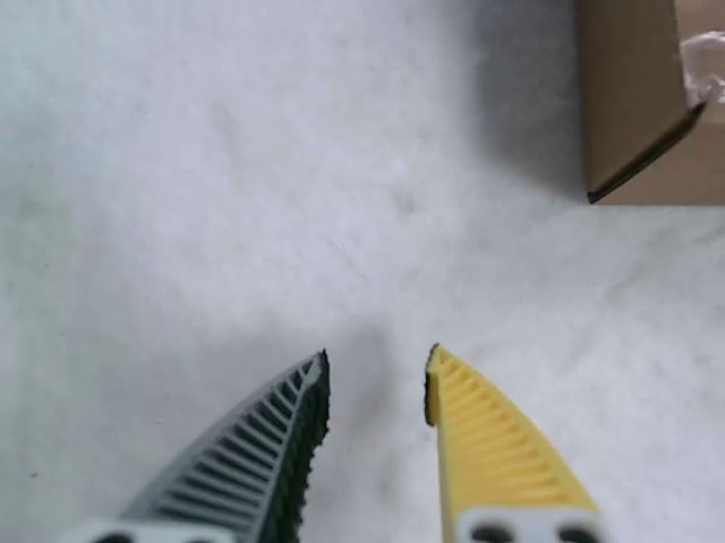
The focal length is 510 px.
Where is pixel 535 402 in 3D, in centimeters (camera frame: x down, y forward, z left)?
(3.9, 15.0, -5.3)

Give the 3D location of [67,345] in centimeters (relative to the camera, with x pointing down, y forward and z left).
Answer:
(2.4, 15.9, 8.7)

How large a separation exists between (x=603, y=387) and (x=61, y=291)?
0.540 feet

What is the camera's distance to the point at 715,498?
0.147 metres

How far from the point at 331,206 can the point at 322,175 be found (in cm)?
1.0

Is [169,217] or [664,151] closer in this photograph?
[664,151]

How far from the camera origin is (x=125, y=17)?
16.4 cm

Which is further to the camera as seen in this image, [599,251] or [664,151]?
[599,251]

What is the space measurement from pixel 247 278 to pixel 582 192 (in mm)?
105

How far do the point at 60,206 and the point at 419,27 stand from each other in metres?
0.125

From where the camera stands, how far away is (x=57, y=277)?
0.158m

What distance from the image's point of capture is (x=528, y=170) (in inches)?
6.18

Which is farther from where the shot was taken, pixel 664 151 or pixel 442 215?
pixel 442 215

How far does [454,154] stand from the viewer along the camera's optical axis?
0.521 ft

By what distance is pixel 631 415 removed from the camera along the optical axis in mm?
149

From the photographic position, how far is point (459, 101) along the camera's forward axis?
160mm

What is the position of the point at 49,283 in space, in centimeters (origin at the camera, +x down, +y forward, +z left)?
(0.5, 15.8, 9.2)

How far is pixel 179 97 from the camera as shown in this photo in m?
0.162

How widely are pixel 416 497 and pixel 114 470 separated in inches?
3.55

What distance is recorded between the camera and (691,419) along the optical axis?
0.148 meters
